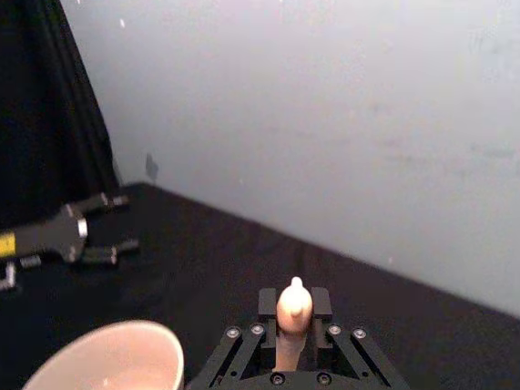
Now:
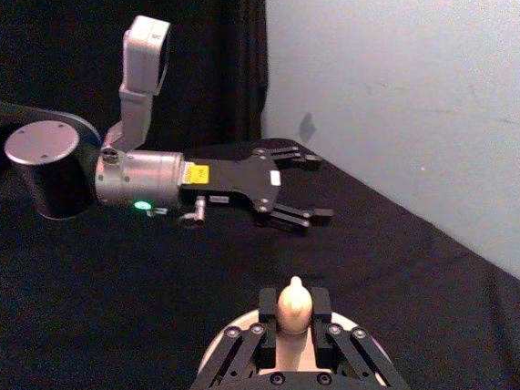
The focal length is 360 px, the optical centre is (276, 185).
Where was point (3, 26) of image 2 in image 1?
out of view
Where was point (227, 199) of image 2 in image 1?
[38, 258]
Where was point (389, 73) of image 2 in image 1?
[193, 107]
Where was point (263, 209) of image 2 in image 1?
[72, 258]
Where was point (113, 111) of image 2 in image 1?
out of view
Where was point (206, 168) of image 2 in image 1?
[12, 236]
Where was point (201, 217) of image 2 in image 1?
[12, 283]
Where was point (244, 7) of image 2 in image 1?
[61, 68]
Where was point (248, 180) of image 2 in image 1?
[56, 237]
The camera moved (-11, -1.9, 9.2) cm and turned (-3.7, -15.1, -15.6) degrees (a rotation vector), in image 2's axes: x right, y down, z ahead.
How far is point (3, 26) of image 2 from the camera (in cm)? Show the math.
Match in image 1: out of view, so can't triangulate
Depth ~ 73.2 cm
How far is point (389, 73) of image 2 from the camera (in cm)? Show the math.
Match in image 1: (193, 107)
Lens distortion: small
Corrected for the turn = (193, 107) rotated by (3.7, 15.1, 15.6) degrees = (315, 77)
Shift in x = 315 - 389 = -74 px
Pixels from centre = 315 - 276 = 39 px
Depth = (focal length * move right - pixels from centre * move ahead) / shift = (360 * (-11) - 39 * 9.2) / (-74) = (-3960 - 358.8) / (-74) = -4318.8 / (-74) = 58.4 cm
